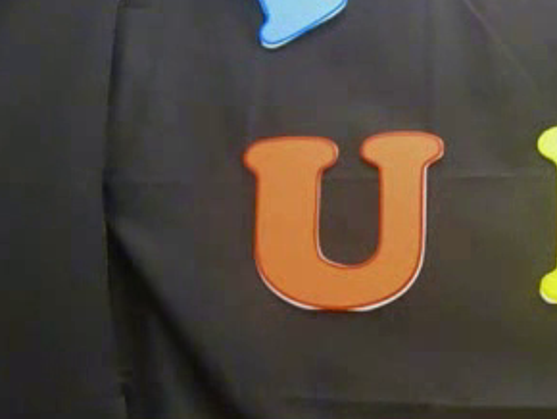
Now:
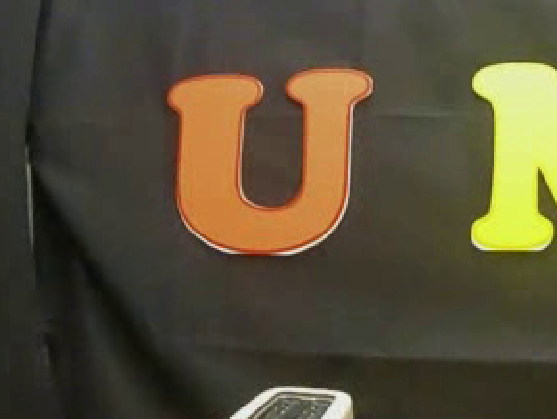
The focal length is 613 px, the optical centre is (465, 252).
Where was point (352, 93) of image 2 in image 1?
[424, 155]
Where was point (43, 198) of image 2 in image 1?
[119, 252]
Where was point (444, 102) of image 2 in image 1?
[511, 163]
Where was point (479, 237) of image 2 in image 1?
[547, 291]
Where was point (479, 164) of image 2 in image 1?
[546, 221]
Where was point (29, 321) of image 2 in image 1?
[108, 371]
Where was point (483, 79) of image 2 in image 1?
[547, 140]
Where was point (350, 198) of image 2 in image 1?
[425, 256]
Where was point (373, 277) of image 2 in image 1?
[448, 330]
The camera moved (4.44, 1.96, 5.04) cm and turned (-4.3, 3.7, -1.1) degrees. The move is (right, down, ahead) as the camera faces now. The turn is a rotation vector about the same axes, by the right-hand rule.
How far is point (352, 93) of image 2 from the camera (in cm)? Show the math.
In image 1: (424, 155)
Lens distortion: too large to triangulate
Depth by eye ≈ 83.0 cm
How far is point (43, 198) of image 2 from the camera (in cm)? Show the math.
In image 1: (119, 252)
Lens distortion: too large to triangulate
Depth by eye ≈ 79.6 cm
